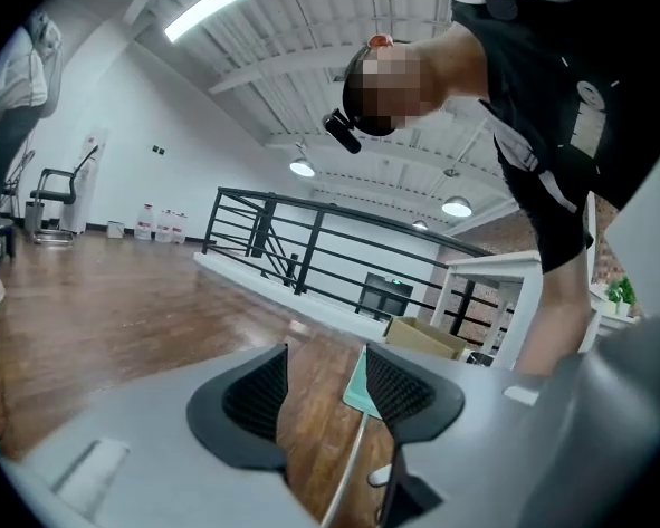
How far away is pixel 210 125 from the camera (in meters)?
2.017

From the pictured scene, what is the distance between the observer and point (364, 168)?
12.917ft

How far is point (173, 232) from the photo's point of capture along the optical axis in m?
2.011

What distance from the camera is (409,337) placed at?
0.834 m

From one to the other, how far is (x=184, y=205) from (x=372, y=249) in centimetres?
512.9

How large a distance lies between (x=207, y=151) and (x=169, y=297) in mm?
2827

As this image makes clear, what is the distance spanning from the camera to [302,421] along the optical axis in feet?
1.365

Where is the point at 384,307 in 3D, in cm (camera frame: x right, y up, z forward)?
(197.5, -156.2, 581.0)

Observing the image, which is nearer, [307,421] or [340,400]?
[307,421]

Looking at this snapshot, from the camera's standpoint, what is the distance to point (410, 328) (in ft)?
2.743

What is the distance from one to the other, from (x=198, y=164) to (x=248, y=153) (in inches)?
47.80

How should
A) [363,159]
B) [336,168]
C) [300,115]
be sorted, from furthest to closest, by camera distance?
[336,168]
[363,159]
[300,115]

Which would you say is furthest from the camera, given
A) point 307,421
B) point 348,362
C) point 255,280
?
point 255,280

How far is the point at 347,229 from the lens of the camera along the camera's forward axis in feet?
18.679

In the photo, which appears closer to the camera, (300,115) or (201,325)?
(201,325)

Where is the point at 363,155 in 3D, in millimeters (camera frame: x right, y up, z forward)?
(781, 2480, 3453)

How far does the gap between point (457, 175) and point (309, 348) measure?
10.270 ft

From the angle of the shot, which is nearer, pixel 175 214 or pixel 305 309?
pixel 305 309

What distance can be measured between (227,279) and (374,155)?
3238 millimetres

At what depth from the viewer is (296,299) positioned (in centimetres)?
139.3

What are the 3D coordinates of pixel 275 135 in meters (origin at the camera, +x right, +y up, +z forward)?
(-1.230, 2.978, 3.228)

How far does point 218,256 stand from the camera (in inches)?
71.84

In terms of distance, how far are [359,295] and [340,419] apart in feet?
17.665
